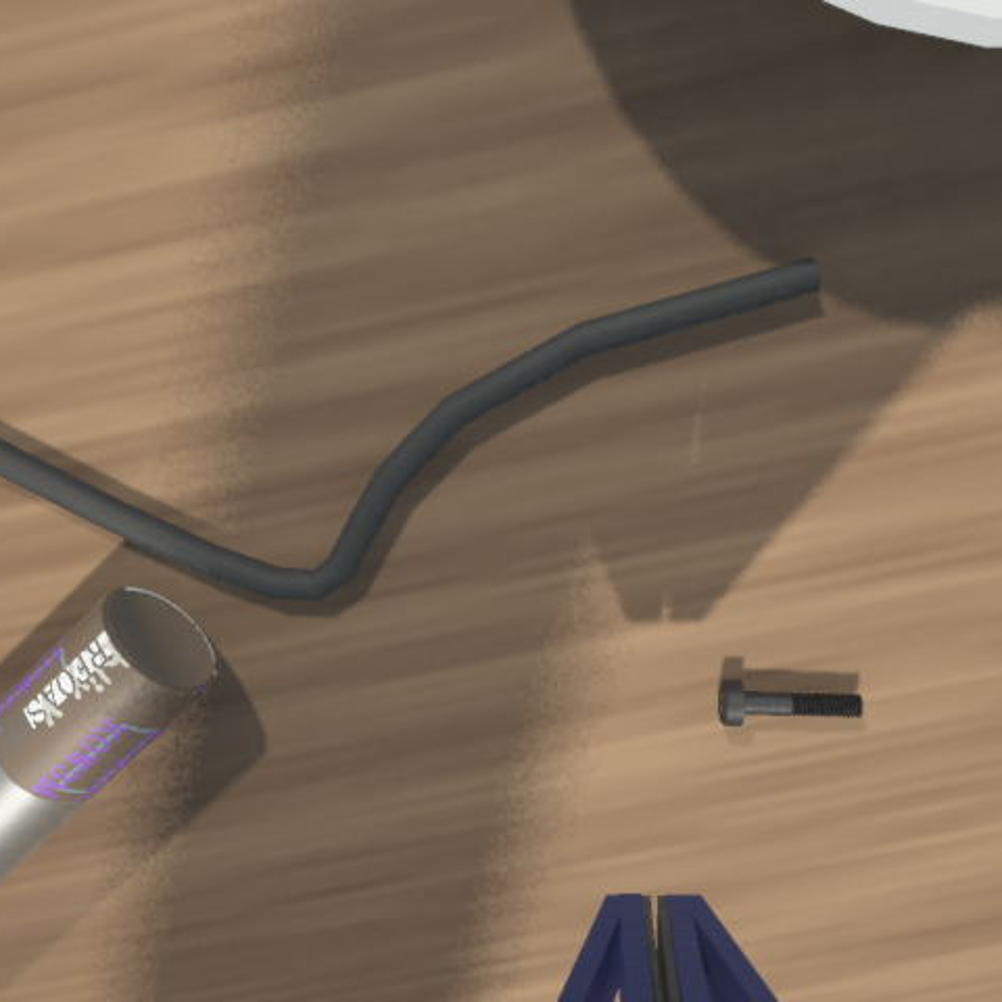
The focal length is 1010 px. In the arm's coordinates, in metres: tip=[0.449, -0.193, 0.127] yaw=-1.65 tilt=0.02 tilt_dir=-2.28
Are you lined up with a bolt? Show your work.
Bolt: at (781, 704)
Going straight down, the gripper lands at: (627, 741)
Offset right in the image ≈ 0.025 m
Offset up in the image ≈ 0.010 m
Image right, in the arm's axes = (cos(yaw), sin(yaw)) = (cos(-1.65), sin(-1.65)) = (-0.079, -0.997)
Image up, in the arm's axes = (-sin(yaw), cos(yaw)) = (0.997, -0.079)
Move = offset right × image right + offset up × image up = 0.025 × (-0.079, -0.997) + 0.010 × (0.997, -0.079) = (0.008, -0.026) m
Goal = tip + move = (0.449, -0.193) + (0.008, -0.026) = (0.457, -0.219) m
Distance to move = √(0.008² + (-0.026)²) = 0.027 m
Lined up (within 0.02 m)? 0.027 ≥ 0.02, so no
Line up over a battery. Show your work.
Battery: at (46, 752)
Going straight down, the gripper lands at: (627, 741)
Offset right in the image ≈ -0.087 m
Offset up in the image ≈ 0.010 m
Image right, in the arm's axes = (cos(yaw), sin(yaw)) = (cos(-1.65), sin(-1.65)) = (-0.079, -0.997)
Image up, in the arm's axes = (-sin(yaw), cos(yaw)) = (0.997, -0.079)
Move = offset right × image right + offset up × image up = -0.087 × (-0.079, -0.997) + 0.010 × (0.997, -0.079) = (0.017, 0.086) m
Goal = tip + move = (0.449, -0.193) + (0.017, 0.086) = (0.466, -0.107) m
Distance to move = √(0.017² + 0.086²) = 0.088 m
Already lined up (within 0.02 m)? 0.088 ≥ 0.02, so no
